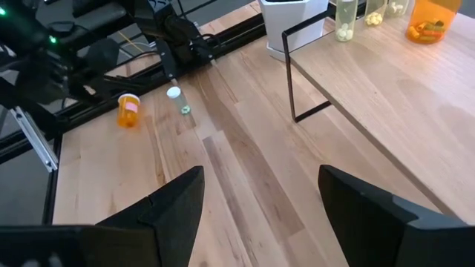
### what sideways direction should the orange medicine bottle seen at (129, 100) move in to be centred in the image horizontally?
Right

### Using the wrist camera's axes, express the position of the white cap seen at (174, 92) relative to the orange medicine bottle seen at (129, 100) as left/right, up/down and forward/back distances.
111 mm right, then 10 mm up, then 47 mm back

